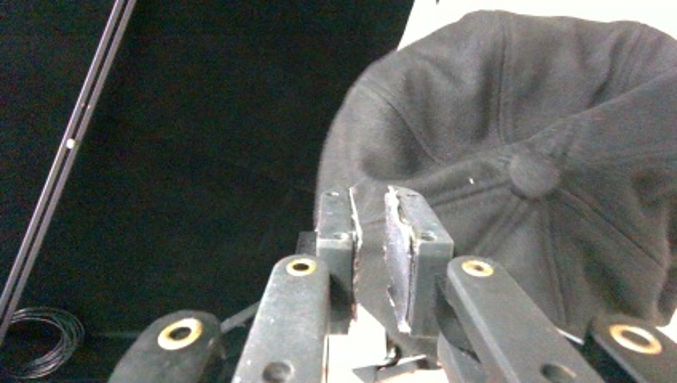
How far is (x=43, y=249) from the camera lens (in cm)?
103.8

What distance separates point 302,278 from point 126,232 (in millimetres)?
1270

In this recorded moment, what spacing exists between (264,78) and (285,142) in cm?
23.7

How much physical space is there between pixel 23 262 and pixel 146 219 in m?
0.33

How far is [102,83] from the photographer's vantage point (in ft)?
3.00

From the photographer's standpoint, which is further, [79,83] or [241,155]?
[241,155]

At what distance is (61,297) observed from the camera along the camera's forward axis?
3.682 ft

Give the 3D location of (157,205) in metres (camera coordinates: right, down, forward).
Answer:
(-0.596, 0.046, 1.141)

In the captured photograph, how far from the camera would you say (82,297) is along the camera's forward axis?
1.15m

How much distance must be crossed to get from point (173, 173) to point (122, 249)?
0.31 m

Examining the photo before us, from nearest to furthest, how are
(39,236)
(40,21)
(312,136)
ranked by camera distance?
(40,21), (39,236), (312,136)

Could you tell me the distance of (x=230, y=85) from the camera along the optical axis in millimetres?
1095

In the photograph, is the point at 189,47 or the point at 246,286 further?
the point at 246,286

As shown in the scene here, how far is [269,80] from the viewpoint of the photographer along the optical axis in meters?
1.15

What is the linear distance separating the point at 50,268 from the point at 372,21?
52.60 inches

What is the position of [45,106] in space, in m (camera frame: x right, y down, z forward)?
(-0.750, -0.218, 0.883)

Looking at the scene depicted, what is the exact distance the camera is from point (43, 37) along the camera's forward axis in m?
0.83

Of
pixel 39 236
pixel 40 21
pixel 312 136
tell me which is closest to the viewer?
pixel 40 21

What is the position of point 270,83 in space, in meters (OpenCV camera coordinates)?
(-0.224, -0.357, 1.153)

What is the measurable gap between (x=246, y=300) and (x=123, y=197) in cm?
66.6

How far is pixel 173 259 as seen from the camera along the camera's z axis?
1.25m

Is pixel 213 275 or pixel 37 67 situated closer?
pixel 37 67

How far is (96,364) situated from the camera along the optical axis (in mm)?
1225
